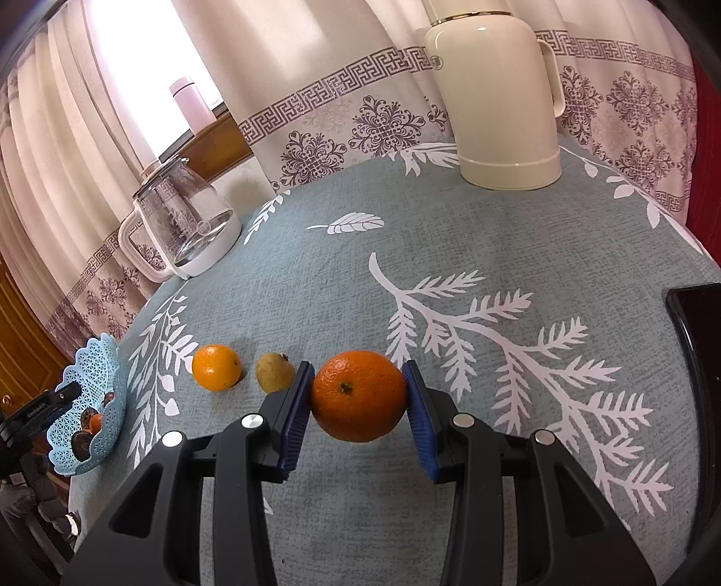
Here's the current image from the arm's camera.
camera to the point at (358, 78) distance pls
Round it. 14 inches
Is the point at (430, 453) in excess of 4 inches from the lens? nope
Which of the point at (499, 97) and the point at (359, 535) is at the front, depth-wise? the point at (359, 535)
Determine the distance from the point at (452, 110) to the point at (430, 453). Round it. 12 inches
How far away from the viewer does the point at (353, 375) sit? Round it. 4 inches
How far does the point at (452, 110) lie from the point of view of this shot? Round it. 9 inches
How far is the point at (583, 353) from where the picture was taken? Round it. 4 inches
